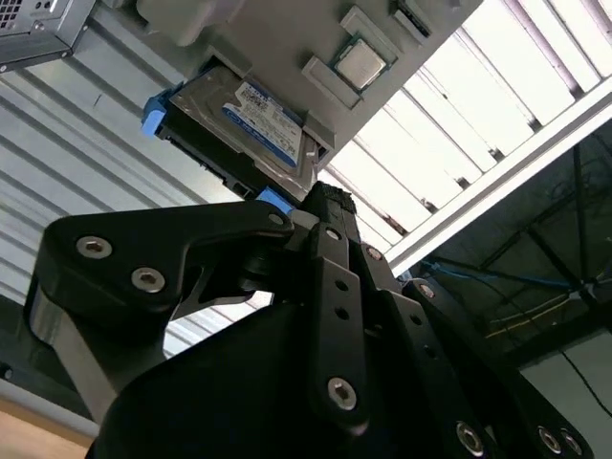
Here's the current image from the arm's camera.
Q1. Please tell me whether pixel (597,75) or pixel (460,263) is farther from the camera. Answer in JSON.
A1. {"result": "pixel (460,263)"}

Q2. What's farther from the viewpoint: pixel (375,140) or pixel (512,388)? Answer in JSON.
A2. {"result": "pixel (375,140)"}

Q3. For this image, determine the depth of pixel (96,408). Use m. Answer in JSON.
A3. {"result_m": 0.066}

